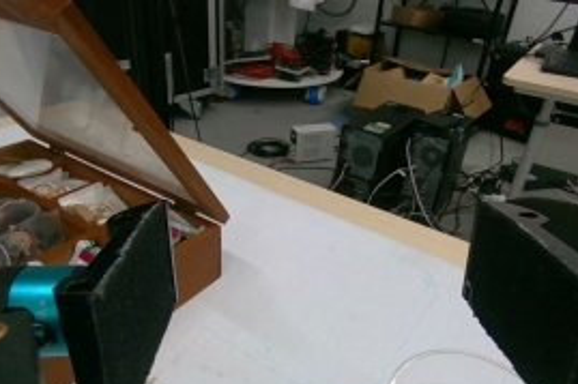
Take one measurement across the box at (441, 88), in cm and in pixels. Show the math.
True size ≈ 65.3 cm
Opposite edges: (361, 82), (485, 92)
Size in pixels = √((485 − 361)² + (92 − 82)²) = 124 px
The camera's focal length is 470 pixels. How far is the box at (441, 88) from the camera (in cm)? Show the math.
Depth = focal length × true size ÷ size in pixels = 470 × 65.3 ÷ 124 = 247.5 cm
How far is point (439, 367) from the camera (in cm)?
21.4
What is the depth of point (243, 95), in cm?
302.3
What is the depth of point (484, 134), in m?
2.56
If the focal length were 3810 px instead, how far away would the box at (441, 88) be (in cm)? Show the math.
Depth = focal length × true size ÷ size in pixels = 3810 × 65.3 ÷ 124 = 2006.4 cm
